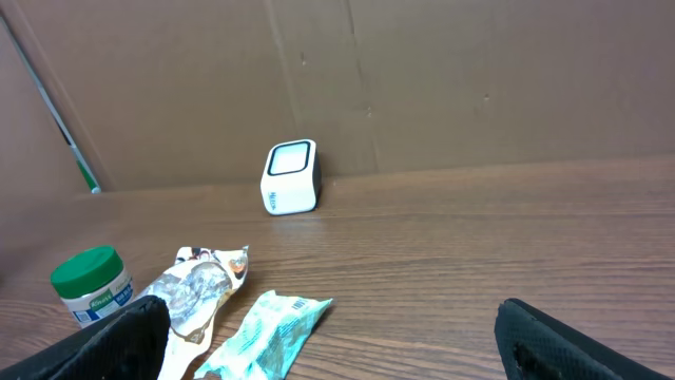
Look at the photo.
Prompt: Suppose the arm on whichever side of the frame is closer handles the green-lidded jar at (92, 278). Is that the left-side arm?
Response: yes

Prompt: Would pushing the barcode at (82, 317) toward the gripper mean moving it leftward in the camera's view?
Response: no

